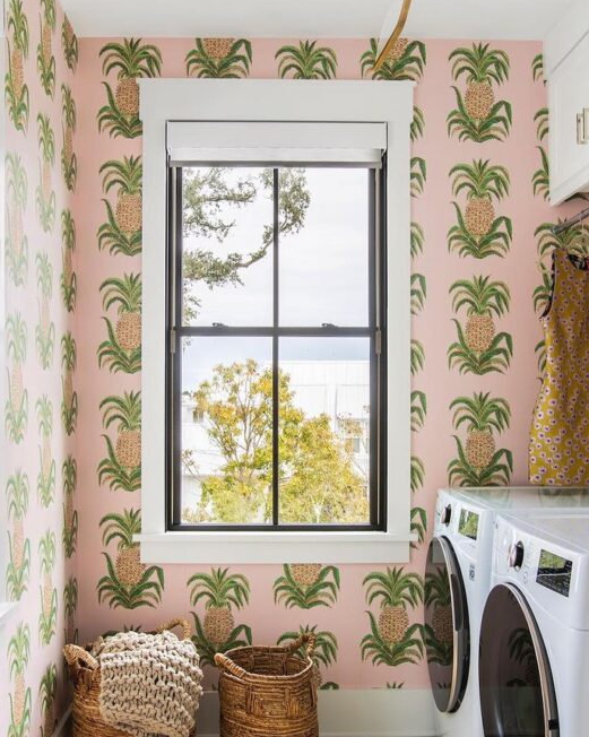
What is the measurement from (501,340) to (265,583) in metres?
1.26

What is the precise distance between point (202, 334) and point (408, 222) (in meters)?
0.87

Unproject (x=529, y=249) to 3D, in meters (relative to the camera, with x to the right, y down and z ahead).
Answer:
(0.88, -0.45, 3.08)

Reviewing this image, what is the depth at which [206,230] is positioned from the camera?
3.15m

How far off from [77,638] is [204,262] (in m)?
1.46

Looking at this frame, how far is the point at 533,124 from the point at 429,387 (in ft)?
3.46

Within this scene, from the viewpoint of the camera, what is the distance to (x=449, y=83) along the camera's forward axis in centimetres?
310

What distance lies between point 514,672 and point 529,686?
113 millimetres

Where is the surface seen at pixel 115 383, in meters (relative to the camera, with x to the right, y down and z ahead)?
(-0.65, 0.06, 3.03)

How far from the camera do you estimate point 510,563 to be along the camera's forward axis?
205cm

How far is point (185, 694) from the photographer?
8.31 feet

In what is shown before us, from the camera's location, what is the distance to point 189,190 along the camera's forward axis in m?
3.15

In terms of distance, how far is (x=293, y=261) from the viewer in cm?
314

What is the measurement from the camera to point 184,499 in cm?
310

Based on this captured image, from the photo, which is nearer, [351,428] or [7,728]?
[7,728]

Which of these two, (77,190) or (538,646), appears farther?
(77,190)

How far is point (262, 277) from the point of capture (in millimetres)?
3138

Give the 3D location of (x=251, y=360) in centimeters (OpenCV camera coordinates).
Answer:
(-16, -3, 312)

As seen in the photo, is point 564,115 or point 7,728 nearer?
point 7,728

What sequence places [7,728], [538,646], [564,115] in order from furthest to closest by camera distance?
[564,115], [7,728], [538,646]

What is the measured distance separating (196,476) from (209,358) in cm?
45

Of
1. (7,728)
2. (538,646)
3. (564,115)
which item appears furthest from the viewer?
(564,115)

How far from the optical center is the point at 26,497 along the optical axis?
2353 millimetres
